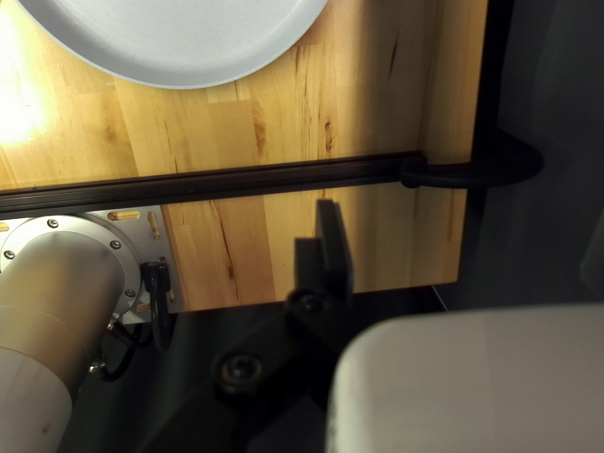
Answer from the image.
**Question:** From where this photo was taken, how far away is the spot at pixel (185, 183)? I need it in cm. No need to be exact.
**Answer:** 38 cm

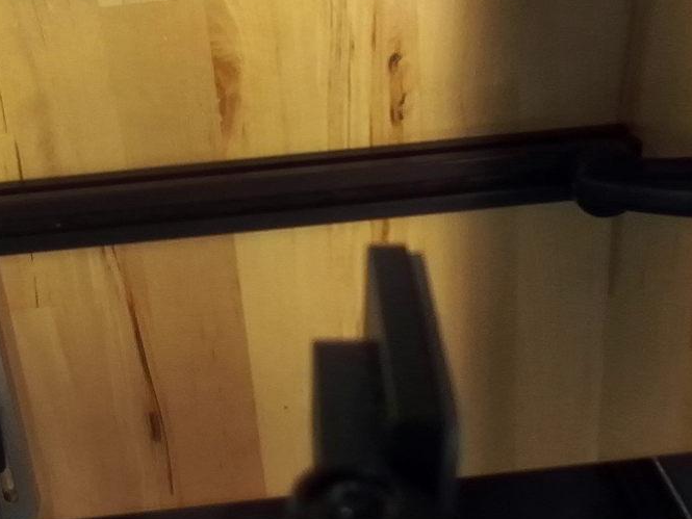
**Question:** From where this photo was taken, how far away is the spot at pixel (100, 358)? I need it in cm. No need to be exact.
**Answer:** 42 cm

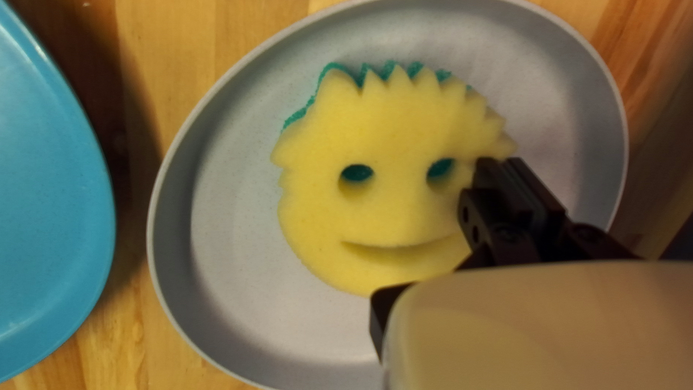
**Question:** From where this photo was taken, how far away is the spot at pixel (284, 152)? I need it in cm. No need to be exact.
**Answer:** 14 cm

